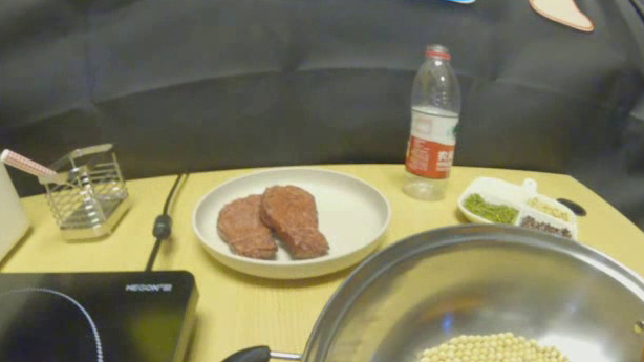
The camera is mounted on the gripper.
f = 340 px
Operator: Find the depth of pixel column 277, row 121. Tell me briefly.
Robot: Pixel column 277, row 121 appears at a camera distance of 0.531 m.
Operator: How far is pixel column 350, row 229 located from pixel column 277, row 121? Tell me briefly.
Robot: Pixel column 350, row 229 and pixel column 277, row 121 sit about 0.260 m from each other.
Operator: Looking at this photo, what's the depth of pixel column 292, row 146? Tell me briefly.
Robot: Pixel column 292, row 146 lies at roughly 0.550 m from the camera.
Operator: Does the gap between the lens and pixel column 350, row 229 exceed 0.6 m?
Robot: No
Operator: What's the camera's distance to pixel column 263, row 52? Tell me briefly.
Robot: In this image, the depth of pixel column 263, row 52 is roughly 0.485 m.
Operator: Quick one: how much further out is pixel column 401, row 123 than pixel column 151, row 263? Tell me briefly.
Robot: With pixel column 151, row 263 set to zero depth, pixel column 401, row 123 sits at 0.294 m.
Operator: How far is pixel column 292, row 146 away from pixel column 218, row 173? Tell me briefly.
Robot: Measured in 3D, the distance from pixel column 292, row 146 to pixel column 218, row 173 is 0.130 m.
